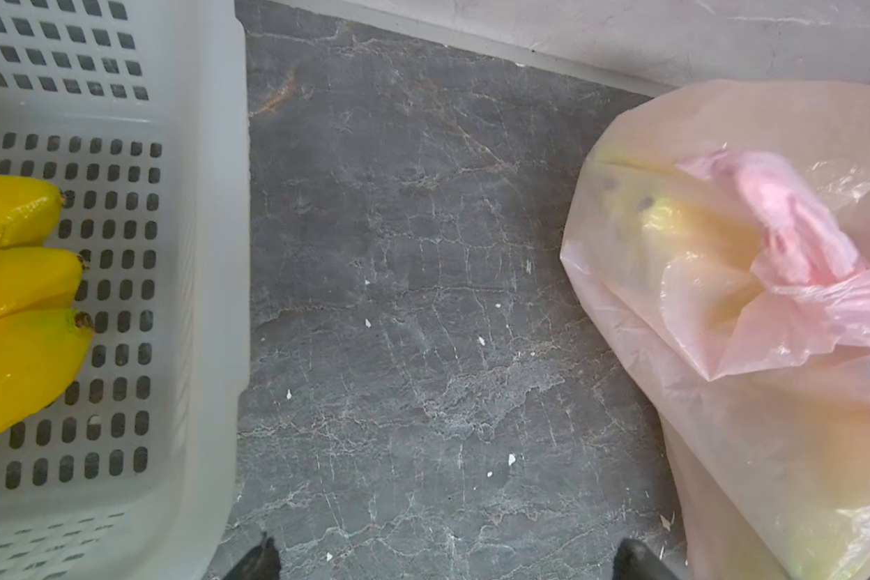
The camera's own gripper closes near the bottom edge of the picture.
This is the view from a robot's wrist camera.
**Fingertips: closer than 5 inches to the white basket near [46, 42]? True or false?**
False

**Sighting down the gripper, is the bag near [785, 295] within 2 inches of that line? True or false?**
False

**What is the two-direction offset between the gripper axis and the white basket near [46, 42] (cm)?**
Shift 19.8 centimeters left and 9.4 centimeters up.

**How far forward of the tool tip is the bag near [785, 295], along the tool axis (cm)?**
11.6 centimeters in the pointing direction.

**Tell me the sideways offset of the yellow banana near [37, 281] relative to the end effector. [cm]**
Around 15.5 centimeters left.

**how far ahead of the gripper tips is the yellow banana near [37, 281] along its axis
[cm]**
Roughly 10.0 centimeters ahead of the tips.

